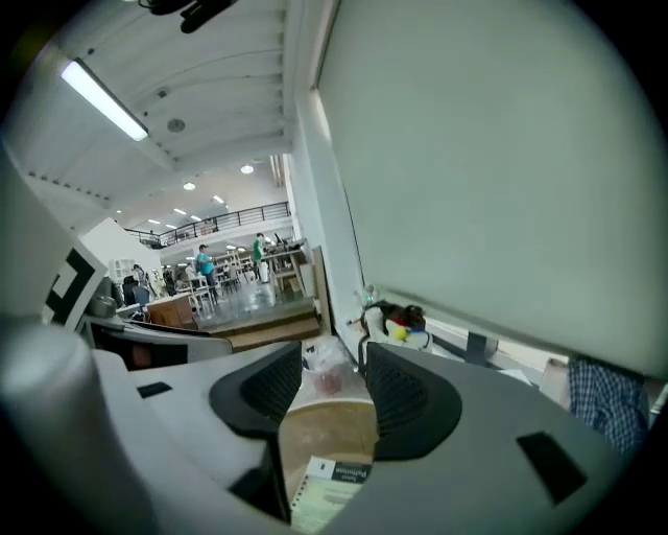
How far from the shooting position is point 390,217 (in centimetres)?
71.4

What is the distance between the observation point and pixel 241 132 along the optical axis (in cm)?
168.9

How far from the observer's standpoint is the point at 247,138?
1.870 meters

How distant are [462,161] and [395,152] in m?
0.332

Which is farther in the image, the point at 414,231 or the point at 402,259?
the point at 402,259

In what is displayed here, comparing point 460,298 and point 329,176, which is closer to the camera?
point 460,298

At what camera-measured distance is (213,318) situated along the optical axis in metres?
2.221

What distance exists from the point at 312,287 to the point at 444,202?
2199mm

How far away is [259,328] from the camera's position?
1.907 metres

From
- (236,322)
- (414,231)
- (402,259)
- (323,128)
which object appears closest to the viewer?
(414,231)

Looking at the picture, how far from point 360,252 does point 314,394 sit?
3.583 feet

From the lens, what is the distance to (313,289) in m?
2.432

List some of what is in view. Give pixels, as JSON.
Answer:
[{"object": "seat", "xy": [326, 431]}, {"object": "book", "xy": [326, 493]}]

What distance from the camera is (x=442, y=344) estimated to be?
0.590 meters

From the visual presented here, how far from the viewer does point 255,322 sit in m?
1.951

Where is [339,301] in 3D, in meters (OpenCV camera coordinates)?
(0.063, 0.292, 1.237)

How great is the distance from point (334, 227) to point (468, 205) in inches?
37.39

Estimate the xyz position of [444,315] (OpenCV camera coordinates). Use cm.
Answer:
(42.6, 19.0, 50.6)
